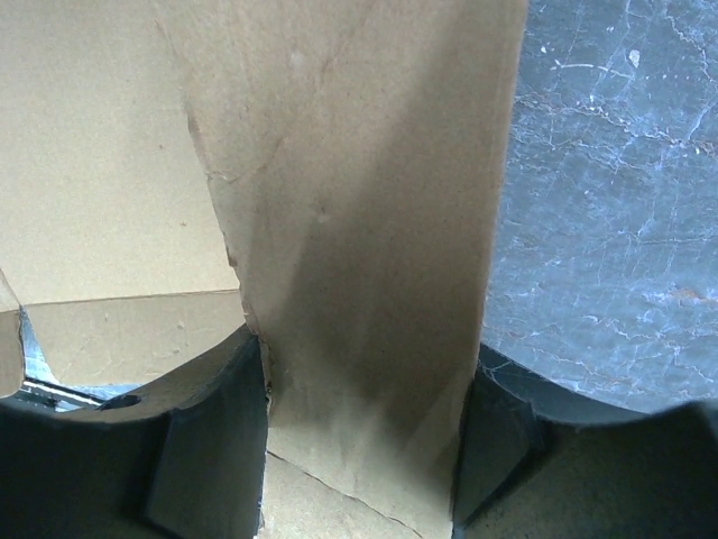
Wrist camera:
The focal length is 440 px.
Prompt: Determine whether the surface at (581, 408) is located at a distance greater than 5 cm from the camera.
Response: yes

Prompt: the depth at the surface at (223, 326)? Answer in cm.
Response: 28.9 cm

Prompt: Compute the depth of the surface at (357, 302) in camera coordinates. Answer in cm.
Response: 10.3 cm

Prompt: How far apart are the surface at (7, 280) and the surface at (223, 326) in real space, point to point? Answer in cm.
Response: 13.3 cm

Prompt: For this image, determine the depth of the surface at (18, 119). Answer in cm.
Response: 22.2 cm

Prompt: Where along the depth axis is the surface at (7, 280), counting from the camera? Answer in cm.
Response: 26.7 cm

